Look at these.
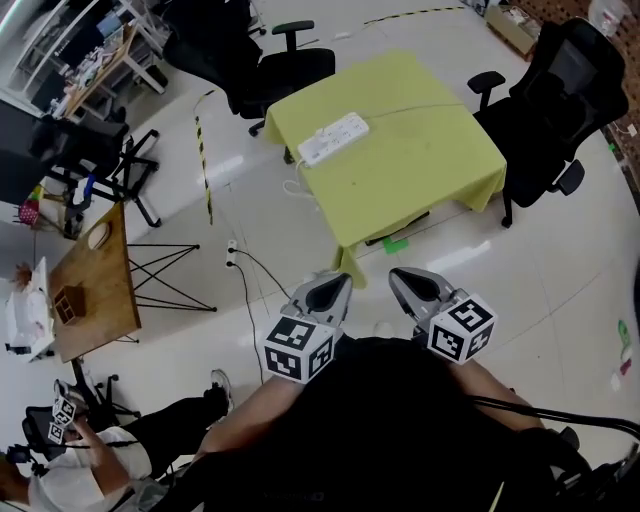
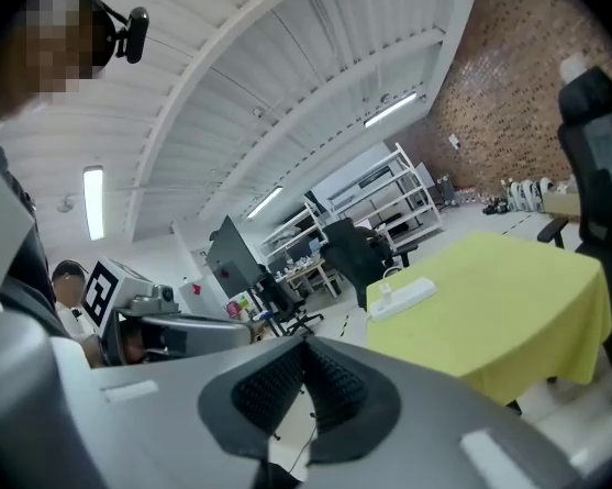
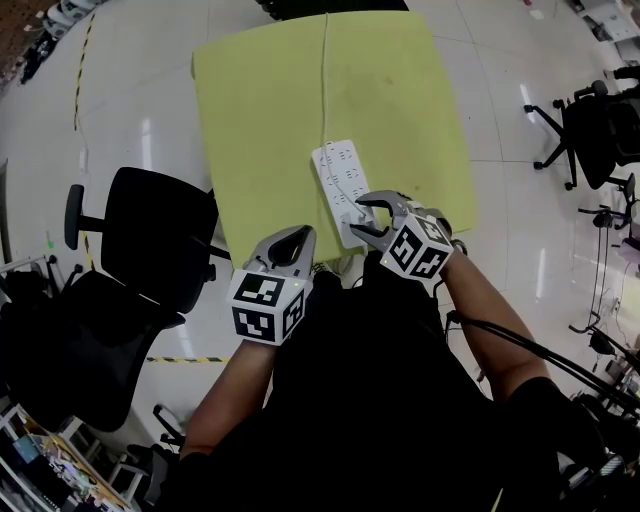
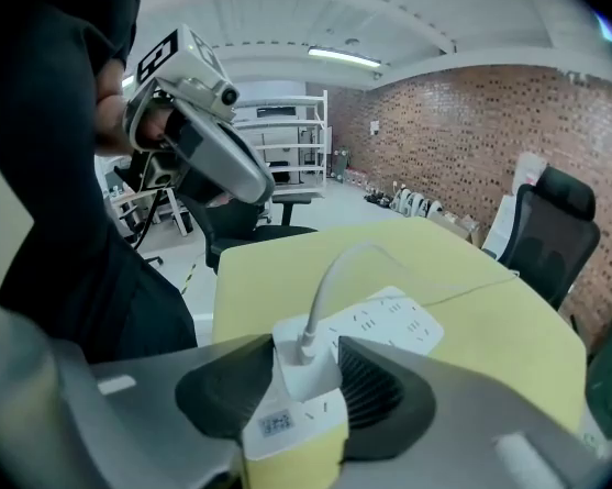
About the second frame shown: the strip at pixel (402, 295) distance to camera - 0.5 m.
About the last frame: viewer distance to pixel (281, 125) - 2.8 m.
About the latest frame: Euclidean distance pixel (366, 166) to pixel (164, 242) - 4.2 m.
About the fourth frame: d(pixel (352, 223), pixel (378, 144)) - 2.3 m.
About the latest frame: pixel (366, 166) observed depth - 3.7 m.
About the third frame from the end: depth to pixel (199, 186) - 2.6 m.
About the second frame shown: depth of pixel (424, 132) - 3.4 m.
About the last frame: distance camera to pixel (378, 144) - 3.1 m.
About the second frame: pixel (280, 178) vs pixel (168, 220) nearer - Pixel (168, 220).
